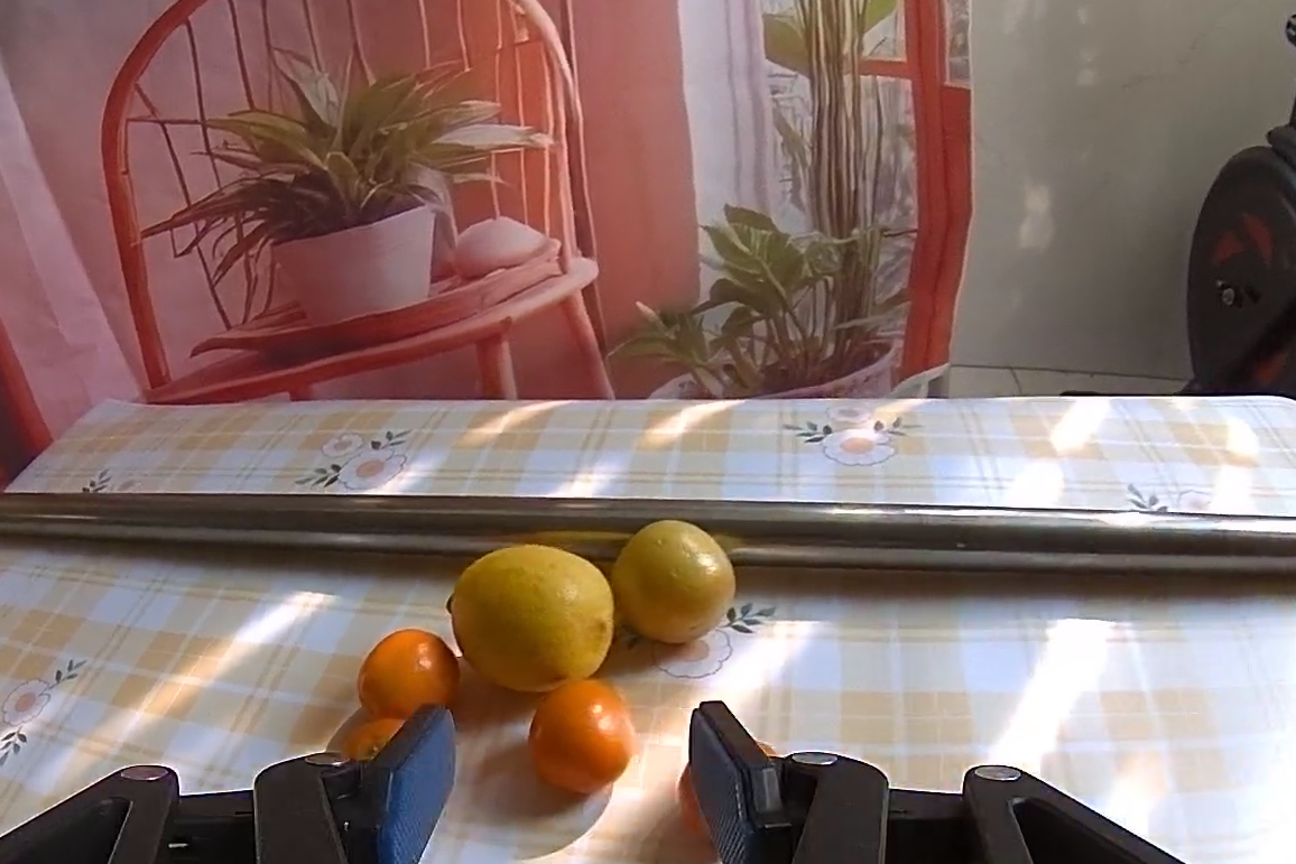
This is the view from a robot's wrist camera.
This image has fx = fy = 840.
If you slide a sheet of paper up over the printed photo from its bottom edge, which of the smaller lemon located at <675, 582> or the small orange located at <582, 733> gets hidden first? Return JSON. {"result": "the small orange"}
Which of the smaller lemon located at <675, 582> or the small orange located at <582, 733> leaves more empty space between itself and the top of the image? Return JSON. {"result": "the small orange"}
